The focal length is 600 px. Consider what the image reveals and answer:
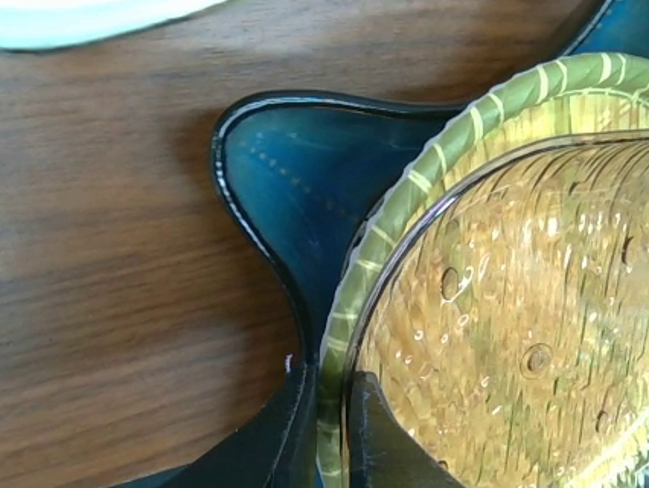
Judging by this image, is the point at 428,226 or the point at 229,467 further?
the point at 428,226

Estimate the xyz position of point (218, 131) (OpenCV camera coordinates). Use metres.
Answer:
(-0.025, -0.026, 0.144)

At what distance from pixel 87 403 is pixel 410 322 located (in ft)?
0.358

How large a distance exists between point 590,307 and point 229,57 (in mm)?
133

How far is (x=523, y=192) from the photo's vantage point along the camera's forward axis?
161 mm

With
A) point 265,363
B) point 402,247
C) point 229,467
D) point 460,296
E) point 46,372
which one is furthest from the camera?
point 265,363

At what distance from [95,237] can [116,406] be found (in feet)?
0.188

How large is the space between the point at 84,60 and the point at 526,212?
126 mm

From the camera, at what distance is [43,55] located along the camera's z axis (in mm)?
161

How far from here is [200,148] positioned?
7.14 inches

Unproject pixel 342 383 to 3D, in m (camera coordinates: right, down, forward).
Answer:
(0.004, 0.033, 0.138)

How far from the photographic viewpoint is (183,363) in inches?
7.84

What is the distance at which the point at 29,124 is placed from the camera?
0.165 m

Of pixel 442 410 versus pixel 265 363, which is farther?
pixel 265 363

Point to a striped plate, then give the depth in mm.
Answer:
(396, 203), 138 mm

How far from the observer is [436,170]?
14.1 centimetres

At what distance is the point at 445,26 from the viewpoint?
19.7 centimetres

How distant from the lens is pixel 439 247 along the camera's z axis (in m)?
0.152
